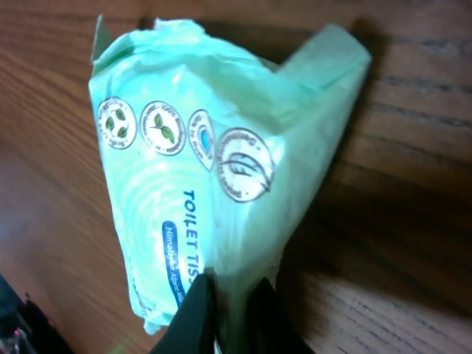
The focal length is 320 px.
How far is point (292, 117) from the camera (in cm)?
6.3
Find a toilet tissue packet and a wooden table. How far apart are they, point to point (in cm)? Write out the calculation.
Toilet tissue packet: pixel (215, 197), depth ≈ 7.3 cm
Wooden table: pixel (442, 245), depth ≈ 7.2 cm
Gap in the image plane ≈ 5.3 cm
Depth gap = 7.3 - 7.2 = 0.1 cm
Total distance = √(gap in the image plane² + depth gap²) = √(5.3² + 0.1²) = 5.3 cm
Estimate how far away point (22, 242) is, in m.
0.32
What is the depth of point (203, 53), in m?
0.08
